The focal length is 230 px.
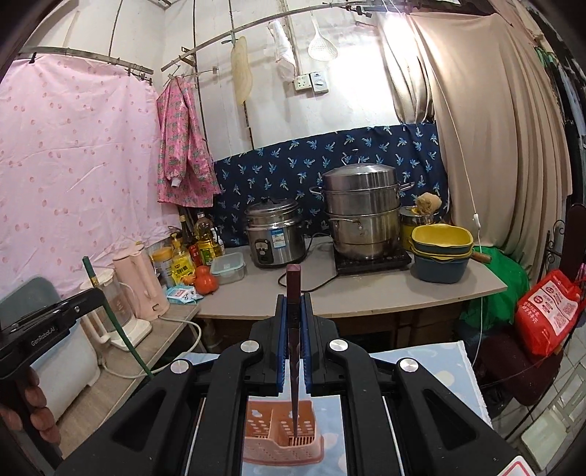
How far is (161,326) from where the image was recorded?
1.995 feet

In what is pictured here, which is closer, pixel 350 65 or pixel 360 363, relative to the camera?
pixel 360 363

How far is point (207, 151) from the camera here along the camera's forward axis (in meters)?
1.02

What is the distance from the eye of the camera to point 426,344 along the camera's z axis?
0.76 metres

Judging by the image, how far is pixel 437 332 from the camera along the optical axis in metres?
0.73

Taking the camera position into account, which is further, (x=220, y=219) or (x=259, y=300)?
(x=220, y=219)

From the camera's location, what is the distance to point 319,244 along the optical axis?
3.734 feet

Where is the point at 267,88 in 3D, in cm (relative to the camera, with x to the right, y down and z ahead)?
(-14.7, -86.6, 101.9)

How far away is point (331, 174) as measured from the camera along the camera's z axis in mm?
741

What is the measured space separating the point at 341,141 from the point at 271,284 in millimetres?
720

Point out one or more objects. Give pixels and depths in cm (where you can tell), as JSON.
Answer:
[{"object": "dark red-brown chopstick", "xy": [293, 286], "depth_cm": 10.1}, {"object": "green chopstick", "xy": [110, 311]}]

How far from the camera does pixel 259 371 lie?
6.4cm

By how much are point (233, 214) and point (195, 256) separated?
0.33m

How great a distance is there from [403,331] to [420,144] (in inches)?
32.64

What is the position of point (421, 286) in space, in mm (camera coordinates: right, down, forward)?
(404, 128, 637)

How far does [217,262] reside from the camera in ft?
3.12

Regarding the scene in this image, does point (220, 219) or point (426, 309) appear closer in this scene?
point (426, 309)

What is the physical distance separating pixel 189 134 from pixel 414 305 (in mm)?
1200
